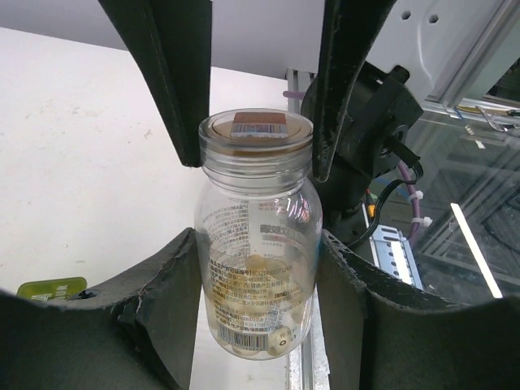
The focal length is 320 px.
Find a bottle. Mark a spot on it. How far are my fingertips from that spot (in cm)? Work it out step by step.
Where the fingertips would meet: at (260, 236), depth ≈ 14.9 cm
Bottle: at (258, 206), depth ≈ 10.4 cm
Ahead = object depth - fingertip depth = 10.4 - 14.9 = -4.5 cm
Right of the fingertips ≈ -0.1 cm
Down from the fingertips ≈ -1.5 cm
Distance = sqrt(ahead^2 + right^2 + down^2) = sqrt((-4.5)^2 + (-0.1)^2 + (-1.5)^2) = 4.7 cm
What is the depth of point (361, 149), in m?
0.241
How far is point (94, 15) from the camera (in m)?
0.509
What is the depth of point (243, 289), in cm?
11.6
